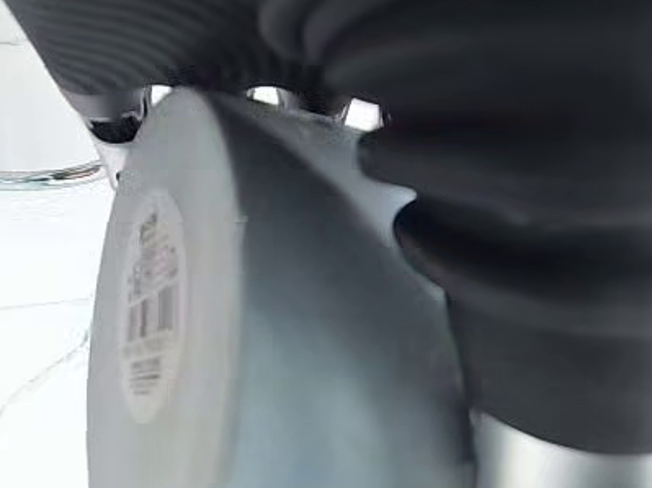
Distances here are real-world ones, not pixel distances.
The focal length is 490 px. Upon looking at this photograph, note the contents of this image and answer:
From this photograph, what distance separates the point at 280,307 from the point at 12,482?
59.0 cm

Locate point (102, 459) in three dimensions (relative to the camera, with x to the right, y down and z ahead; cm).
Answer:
(-4.7, 4.6, 10.0)

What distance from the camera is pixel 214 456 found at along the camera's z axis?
2.76 inches

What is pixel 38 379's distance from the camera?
52.0 centimetres

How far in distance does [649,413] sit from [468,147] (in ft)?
0.129

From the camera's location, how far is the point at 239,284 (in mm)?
75

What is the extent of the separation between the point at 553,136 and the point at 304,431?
0.168ft

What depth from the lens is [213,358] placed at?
7.5 centimetres

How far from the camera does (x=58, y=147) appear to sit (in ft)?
1.787

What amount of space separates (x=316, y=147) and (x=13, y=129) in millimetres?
556

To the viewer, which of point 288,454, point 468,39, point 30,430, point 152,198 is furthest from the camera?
point 30,430

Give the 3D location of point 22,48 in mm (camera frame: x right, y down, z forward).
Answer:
(-334, -215, 530)

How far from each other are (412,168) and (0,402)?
0.590 metres

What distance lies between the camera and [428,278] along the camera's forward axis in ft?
0.230

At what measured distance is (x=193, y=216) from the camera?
83mm

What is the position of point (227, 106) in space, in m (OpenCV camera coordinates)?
(-0.018, -0.024, 0.088)

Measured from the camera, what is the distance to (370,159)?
0.070 meters

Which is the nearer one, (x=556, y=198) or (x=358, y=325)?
(x=556, y=198)

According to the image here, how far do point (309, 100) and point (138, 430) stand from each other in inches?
2.89

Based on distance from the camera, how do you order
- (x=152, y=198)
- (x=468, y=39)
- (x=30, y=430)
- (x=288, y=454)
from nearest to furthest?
(x=468, y=39), (x=288, y=454), (x=152, y=198), (x=30, y=430)

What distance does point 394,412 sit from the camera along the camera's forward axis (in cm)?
7.8

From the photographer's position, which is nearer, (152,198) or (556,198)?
(556,198)

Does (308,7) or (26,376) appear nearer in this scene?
(308,7)
